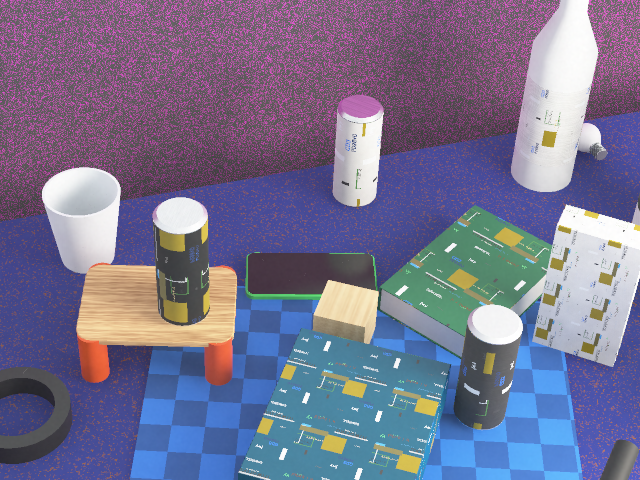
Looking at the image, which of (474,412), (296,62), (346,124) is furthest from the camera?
(296,62)

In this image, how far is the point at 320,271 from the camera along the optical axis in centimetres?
148.5

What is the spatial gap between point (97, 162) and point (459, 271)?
53.6cm

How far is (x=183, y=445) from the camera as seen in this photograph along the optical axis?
4.274ft

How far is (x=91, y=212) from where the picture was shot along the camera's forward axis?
150.3 centimetres

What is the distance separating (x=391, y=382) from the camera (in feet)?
4.256

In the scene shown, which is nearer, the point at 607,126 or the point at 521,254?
the point at 521,254

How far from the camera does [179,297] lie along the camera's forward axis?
4.286 feet

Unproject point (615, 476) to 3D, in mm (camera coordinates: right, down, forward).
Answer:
(253, 202, 1124)

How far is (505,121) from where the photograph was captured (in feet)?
6.241

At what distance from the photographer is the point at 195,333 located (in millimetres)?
1333

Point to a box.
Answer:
(589, 285)

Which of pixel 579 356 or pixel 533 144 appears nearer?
pixel 579 356

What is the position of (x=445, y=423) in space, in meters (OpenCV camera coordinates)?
(0.128, 0.187, 1.337)

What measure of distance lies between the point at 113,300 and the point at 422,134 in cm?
65.5

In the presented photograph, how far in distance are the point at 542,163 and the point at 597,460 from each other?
421 millimetres

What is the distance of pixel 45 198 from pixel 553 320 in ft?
1.852

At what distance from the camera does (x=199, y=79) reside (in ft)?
5.526
